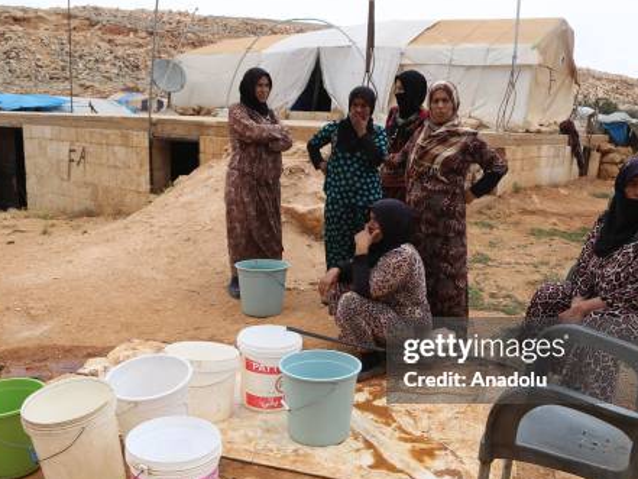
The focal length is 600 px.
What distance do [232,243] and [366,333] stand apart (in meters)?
1.72

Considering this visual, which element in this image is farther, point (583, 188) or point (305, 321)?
point (583, 188)

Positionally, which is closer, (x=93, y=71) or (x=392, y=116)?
(x=392, y=116)

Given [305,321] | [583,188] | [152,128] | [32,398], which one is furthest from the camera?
[583,188]

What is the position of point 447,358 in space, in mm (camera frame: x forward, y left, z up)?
(3358, -726, -671)

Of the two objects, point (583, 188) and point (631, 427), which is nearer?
point (631, 427)

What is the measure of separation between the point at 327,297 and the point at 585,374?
4.58 ft

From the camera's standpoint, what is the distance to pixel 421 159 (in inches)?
133

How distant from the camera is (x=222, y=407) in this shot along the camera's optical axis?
2602 millimetres

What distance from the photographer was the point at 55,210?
1010cm

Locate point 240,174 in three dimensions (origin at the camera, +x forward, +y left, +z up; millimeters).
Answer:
(4362, 571, 473)

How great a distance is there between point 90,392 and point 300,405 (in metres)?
0.82

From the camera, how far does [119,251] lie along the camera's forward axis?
18.7ft

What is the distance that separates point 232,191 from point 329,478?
2.55 m

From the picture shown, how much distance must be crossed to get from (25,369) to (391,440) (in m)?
2.18

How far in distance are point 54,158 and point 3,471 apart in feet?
28.5

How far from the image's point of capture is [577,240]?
23.5 ft

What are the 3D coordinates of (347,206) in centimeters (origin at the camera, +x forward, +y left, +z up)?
(389, -19, 21)

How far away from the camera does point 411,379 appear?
3159 mm

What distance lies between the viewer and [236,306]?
449 cm

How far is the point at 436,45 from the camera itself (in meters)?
12.8

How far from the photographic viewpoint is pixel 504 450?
1.82 metres

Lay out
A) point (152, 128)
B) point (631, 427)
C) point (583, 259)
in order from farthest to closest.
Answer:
point (152, 128) → point (583, 259) → point (631, 427)
